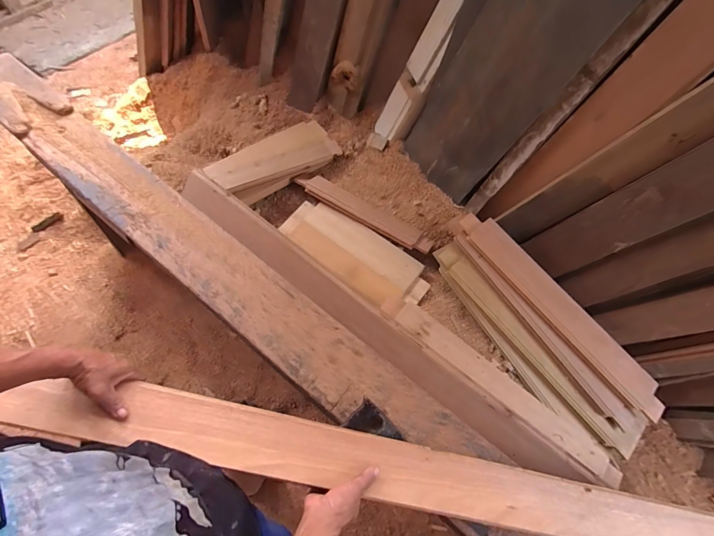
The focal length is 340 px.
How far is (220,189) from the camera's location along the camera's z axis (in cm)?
100.3

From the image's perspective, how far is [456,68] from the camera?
934 mm

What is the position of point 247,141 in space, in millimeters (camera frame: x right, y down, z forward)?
(-437, -506, 1379)

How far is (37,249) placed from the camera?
1612mm

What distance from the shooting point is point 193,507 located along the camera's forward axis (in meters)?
0.387

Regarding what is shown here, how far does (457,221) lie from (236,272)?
2.159 feet

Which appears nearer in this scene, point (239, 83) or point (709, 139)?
point (709, 139)

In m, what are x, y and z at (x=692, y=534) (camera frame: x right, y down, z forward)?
(0.694, 0.552, 0.713)

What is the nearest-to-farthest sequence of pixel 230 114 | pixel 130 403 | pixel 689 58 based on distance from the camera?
pixel 130 403
pixel 689 58
pixel 230 114

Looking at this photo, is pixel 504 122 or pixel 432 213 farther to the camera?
pixel 432 213

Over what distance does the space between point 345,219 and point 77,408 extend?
2.667 feet

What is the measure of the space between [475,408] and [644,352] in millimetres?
568

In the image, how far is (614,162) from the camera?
0.809 metres

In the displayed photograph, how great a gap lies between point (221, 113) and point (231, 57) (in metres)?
0.312

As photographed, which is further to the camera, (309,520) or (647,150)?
(647,150)

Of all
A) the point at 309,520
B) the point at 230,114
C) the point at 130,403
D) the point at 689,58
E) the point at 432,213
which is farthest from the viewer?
the point at 230,114

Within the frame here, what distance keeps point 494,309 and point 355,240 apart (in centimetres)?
46.5

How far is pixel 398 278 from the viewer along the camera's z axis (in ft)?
3.439

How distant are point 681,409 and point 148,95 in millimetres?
2468

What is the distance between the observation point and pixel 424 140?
1108mm

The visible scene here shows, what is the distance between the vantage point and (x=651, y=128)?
0.730 metres

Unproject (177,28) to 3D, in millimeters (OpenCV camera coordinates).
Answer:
(-840, -1119, 1610)

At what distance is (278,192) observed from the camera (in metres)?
1.188
